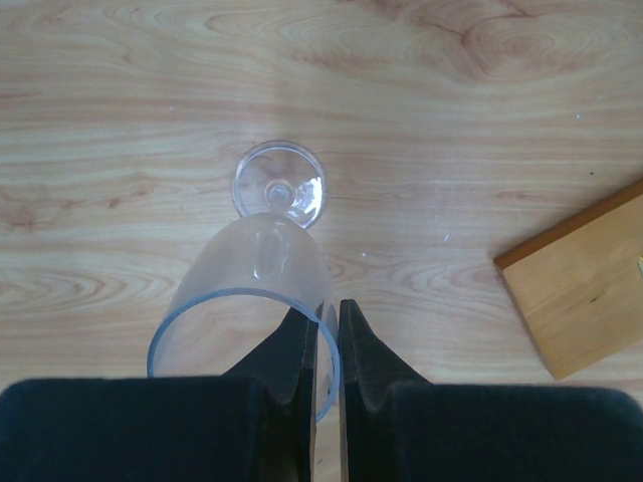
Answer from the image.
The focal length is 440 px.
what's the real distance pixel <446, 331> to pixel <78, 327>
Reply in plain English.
approx 29.7cm
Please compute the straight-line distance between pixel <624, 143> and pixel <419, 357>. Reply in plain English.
About 22.5cm.
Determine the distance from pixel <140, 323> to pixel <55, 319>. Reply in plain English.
Roughly 6.5cm in a straight line.
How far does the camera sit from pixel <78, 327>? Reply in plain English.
It's 34.5cm away.
